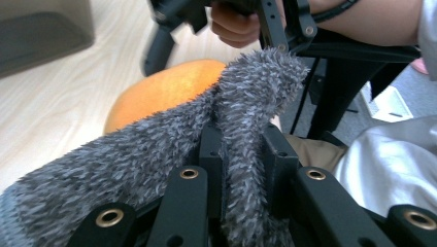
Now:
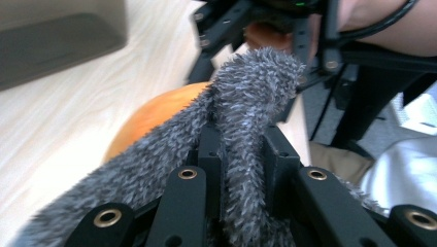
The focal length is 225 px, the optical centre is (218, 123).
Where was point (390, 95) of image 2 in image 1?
[359, 85]
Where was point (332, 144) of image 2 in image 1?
[308, 136]
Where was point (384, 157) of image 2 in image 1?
[356, 144]
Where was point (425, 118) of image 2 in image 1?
[392, 109]
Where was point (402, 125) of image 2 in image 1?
[373, 116]
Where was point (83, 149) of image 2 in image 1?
[48, 152]
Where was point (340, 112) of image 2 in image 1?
[315, 107]
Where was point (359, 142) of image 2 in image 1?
[334, 134]
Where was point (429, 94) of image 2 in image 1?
[394, 86]
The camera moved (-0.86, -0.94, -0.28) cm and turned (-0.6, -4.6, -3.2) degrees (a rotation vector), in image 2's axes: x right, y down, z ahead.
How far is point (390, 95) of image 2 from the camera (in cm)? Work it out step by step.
In image 1: (359, 85)
Lens distortion: small
Corrected for the turn = (359, 85) rotated by (0.6, 4.6, 3.2) degrees = (388, 89)
Shift in y = 89 - 95 = -6 px, too small to triangulate
Depth by eye ~ 40.7 cm
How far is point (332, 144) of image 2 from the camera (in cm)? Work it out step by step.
In image 1: (308, 136)
Lens distortion: small
Corrected for the turn = (308, 136) rotated by (0.6, 4.6, 3.2) degrees = (329, 140)
Shift in y = 140 - 144 = -4 px, too small to triangulate
Depth by eye ~ 55.0 cm
